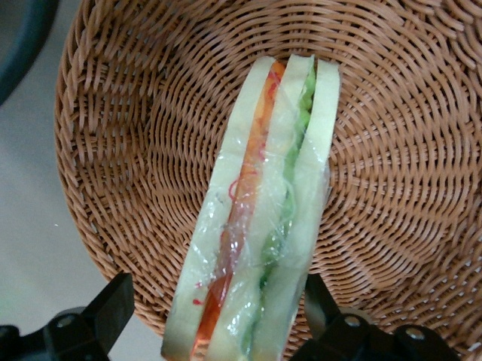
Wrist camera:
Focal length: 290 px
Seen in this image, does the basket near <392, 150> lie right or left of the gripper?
Right
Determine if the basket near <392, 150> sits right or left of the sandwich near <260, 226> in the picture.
Right
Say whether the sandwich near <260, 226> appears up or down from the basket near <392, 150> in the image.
Down
